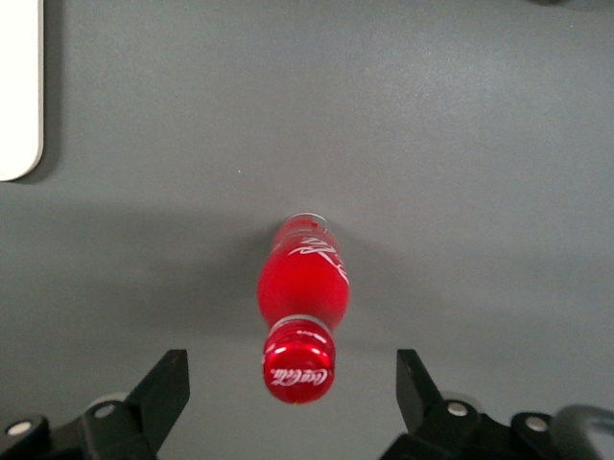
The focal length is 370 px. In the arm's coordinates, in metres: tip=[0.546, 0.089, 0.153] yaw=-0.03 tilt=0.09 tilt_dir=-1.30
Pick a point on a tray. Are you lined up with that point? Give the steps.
Tray: at (19, 86)
Where the gripper would land: (288, 357)
Error right in the image ≈ -0.204 m
Error up in the image ≈ 0.139 m
Image right, in the arm's axes = (cos(yaw), sin(yaw)) = (cos(-0.03), sin(-0.03)) = (1.000, -0.030)
Image up, in the arm's axes = (-sin(yaw), cos(yaw)) = (0.030, 1.000)
Move = error right × image right + error up × image up = -0.204 × (1.000, -0.030) + 0.139 × (0.030, 1.000) = (-0.200, 0.145) m
New position = tip + move = (0.546, 0.089) + (-0.200, 0.145) = (0.346, 0.234) m
Length of the move = √((-0.200)² + 0.145²) = 0.247 m
Lined up (within 0.02 m)? 0.247 ≥ 0.02, so no
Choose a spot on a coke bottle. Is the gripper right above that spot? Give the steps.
Coke bottle: at (301, 287)
Where the gripper would land: (288, 357)
Error right in the image ≈ 0.006 m
Error up in the image ≈ 0.023 m
Image right, in the arm's axes = (cos(yaw), sin(yaw)) = (cos(-0.03), sin(-0.03)) = (1.000, -0.030)
Image up, in the arm's axes = (-sin(yaw), cos(yaw)) = (0.030, 1.000)
Move = error right × image right + error up × image up = 0.006 × (1.000, -0.030) + 0.023 × (0.030, 1.000) = (0.007, 0.023) m
New position = tip + move = (0.546, 0.089) + (0.007, 0.023) = (0.553, 0.112) m
Length of the move = √(0.007² + 0.023²) = 0.024 m
Lined up (within 0.02 m)? 0.024 ≥ 0.02, so no
